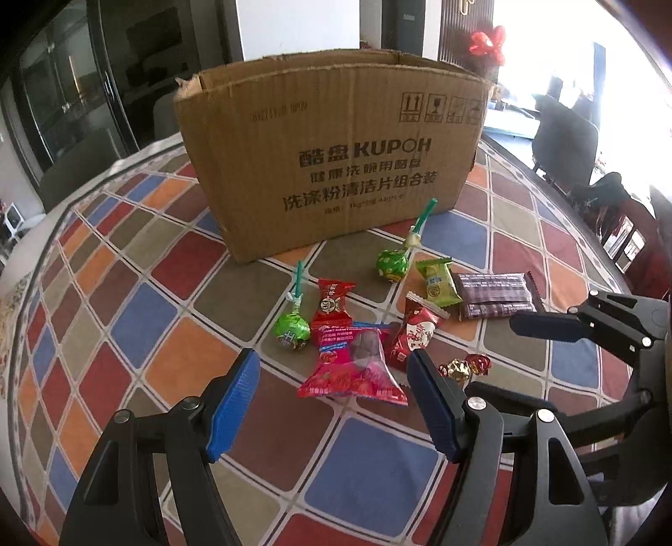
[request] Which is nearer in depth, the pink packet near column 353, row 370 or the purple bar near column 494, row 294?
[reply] The pink packet
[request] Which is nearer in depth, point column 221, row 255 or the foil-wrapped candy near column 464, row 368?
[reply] The foil-wrapped candy near column 464, row 368
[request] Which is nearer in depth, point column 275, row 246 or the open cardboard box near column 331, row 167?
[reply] The open cardboard box near column 331, row 167
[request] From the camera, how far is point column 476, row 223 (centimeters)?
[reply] About 24.6 centimeters
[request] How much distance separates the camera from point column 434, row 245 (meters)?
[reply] About 0.228 meters
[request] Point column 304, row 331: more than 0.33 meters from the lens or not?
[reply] No
